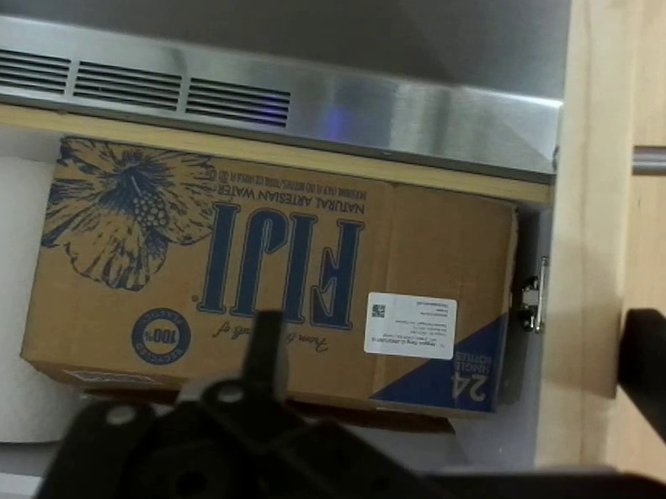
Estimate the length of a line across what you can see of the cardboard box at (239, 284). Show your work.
Actual size ≈ 38.9 cm
Edge pixels: (40, 257), (506, 320)
Size in the image = sqrt((506 - 40)^2 + (320 - 257)^2) = 470 px
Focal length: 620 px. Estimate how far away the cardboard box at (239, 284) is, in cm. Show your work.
Depth = focal length * actual size / size in the image = 620 * 38.9 / 470 = 51.3 cm
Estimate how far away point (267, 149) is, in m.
0.521
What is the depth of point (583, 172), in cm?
16.1
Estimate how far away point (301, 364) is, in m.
0.508
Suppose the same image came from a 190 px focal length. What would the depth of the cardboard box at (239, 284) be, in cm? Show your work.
Depth = focal length * actual size / size in the image = 190 * 38.9 / 470 = 15.7 cm
